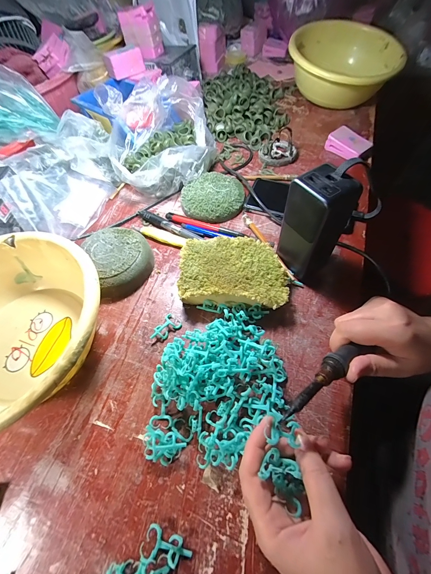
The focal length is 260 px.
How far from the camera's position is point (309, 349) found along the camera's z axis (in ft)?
0.98

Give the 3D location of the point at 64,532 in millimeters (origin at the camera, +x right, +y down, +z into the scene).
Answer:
(-135, 220, 229)

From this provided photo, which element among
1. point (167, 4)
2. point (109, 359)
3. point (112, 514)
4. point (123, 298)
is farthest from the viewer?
point (167, 4)

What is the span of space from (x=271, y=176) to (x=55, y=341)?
42.3 centimetres

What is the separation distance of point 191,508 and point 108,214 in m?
0.42

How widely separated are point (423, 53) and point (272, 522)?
1.18 m

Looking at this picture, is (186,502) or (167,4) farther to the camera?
(167,4)

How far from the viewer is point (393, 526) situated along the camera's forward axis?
0.24 m

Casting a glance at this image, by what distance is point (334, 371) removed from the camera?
0.23 metres

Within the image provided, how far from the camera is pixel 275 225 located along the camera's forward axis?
0.40 m

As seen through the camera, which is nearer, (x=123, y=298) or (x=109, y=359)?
(x=109, y=359)

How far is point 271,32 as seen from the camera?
796mm

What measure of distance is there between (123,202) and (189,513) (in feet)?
1.45

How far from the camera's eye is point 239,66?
0.68 metres

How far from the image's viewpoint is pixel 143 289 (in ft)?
1.17

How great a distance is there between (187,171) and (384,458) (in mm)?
471

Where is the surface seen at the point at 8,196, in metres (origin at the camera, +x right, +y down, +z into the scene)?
(-0.294, -0.129, 0.363)

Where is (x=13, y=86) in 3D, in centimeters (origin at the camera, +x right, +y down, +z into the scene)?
(-35.5, -35.4, 44.9)

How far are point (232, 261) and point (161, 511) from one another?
0.26m

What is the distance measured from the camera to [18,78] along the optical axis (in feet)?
1.51

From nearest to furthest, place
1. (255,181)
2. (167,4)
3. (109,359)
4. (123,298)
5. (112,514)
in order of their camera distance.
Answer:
(112,514), (109,359), (123,298), (255,181), (167,4)

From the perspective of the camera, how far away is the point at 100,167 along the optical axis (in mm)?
454

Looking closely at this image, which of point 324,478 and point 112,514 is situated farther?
point 112,514
